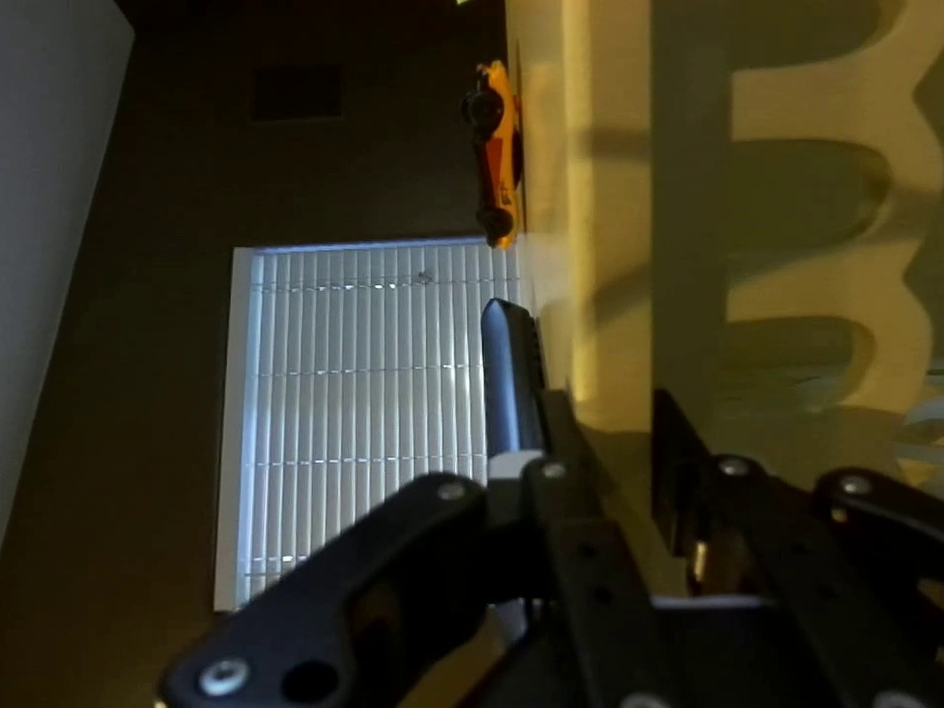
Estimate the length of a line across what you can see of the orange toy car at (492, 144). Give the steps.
Physical size ≈ 7.1 cm
Endpoints: (489, 62), (496, 247)
Apparent size = √((496 - 489)² + (247 - 62)²) = 185 px
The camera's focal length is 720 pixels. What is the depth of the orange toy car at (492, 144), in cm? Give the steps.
Distance = focal length × physical size / apparent size = 720 × 7.1 / 185 = 27.6 cm
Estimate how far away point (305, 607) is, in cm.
9.3
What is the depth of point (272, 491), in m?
2.12
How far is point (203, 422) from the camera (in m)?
2.18
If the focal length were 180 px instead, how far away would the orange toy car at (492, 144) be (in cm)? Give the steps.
Distance = focal length × physical size / apparent size = 180 × 7.1 / 185 = 6.9 cm
